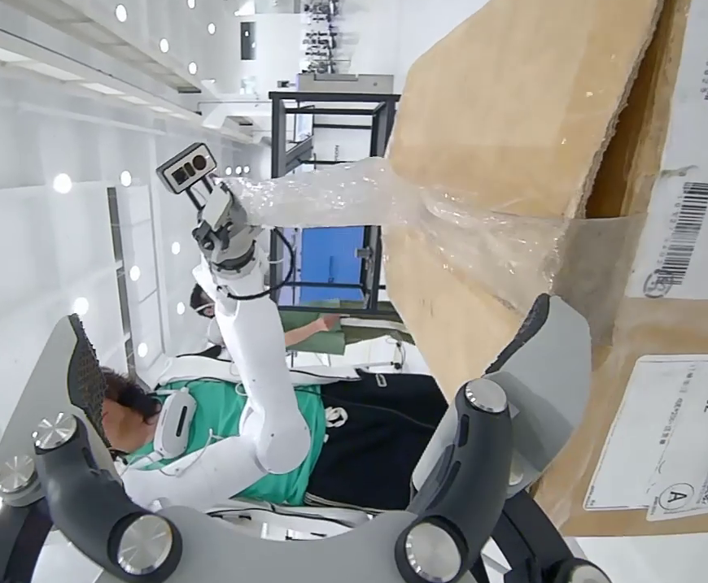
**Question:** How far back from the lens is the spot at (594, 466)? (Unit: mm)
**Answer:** I'd say 164 millimeters.

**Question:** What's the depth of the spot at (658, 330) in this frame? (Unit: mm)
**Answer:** Around 145 millimeters.

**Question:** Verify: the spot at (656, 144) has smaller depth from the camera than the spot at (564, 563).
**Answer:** nope

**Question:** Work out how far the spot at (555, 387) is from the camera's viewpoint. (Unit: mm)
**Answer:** 86 millimeters, roughly.

